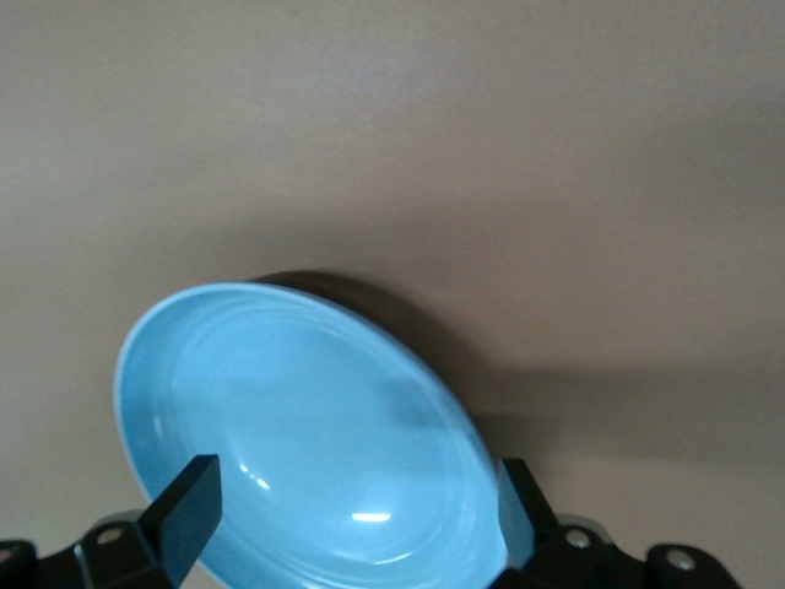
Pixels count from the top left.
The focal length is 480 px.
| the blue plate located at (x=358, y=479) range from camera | 8.7 inches |
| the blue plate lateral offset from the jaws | left by 0.2 inches |
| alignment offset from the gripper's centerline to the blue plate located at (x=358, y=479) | left by 0.2 inches / down by 1.3 inches |
